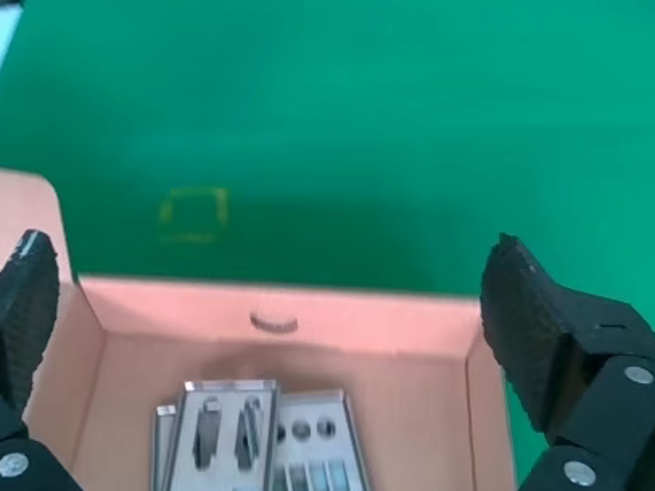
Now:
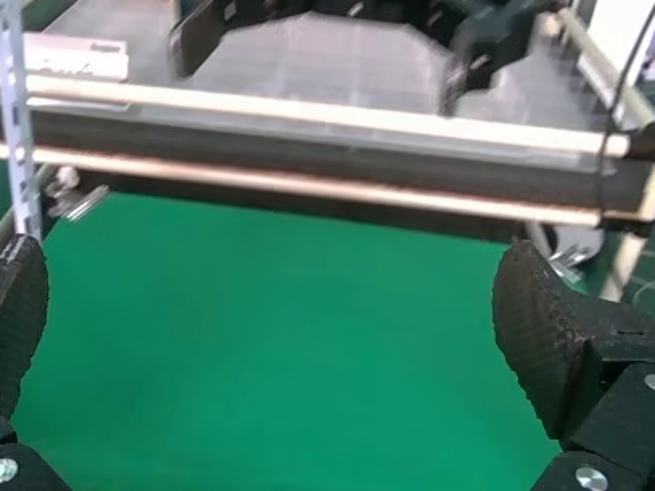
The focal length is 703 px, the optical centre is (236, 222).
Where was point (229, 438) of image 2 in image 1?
[357, 100]
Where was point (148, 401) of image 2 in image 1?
[242, 76]
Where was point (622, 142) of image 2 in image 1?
out of view
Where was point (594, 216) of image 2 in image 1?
out of view
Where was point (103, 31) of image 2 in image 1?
out of view
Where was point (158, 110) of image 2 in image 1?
out of view
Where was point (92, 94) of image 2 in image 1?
out of view
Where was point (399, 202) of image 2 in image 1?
out of view
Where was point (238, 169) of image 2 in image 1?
out of view
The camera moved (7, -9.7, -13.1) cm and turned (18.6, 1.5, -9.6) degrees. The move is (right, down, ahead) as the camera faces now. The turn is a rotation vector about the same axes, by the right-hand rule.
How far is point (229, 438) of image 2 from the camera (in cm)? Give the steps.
In image 1: (357, 100)
Lens distortion: small
Without the rotation = (357, 100) rotated by (-18.6, -1.5, 9.6) degrees = (338, 350)
Disparity in x = 338 - 229 = 109 px
Pixels from centre = 338 - 236 = 102 px
Depth = (focal length * move right - pixels from centre * move ahead) / disparity = (703 * 7 - 102 * (-13.1)) / 109 = (4921 - (-1336.2)) / 109 = 6257.2 / 109 = 57.4 cm
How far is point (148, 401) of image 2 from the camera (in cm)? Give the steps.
In image 1: (242, 76)
Lens distortion: small
Without the rotation = (242, 76) rotated by (-18.6, -1.5, 9.6) degrees = (228, 307)
Disparity in y = 307 - 401 = -94 px
Pixels from centre = 307 - 222 = 85 px
Depth = (focal length * move down - pixels from centre * move ahead) / disparity = (703 * (-9.7) - 85 * (-13.1)) / (-94) = (-6819.1 - (-1113.5)) / (-94) = -5705.6 / (-94) = 60.7 cm
